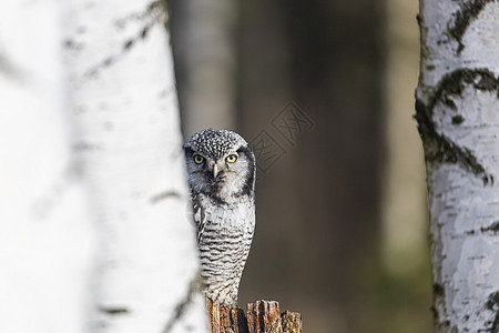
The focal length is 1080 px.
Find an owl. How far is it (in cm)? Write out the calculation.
Location: (222, 209)
Endpoints: (217, 131), (226, 304)
Size in the image = sqrt((226 - 217)^2 + (304 - 131)^2) = 173 px
Actual size: about 33.0 cm
Distance = focal length * actual size / size in the image = 1080 * 33.0 / 173 = 206.0 cm
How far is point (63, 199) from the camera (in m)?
1.24
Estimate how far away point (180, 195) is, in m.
1.27
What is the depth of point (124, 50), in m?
1.24
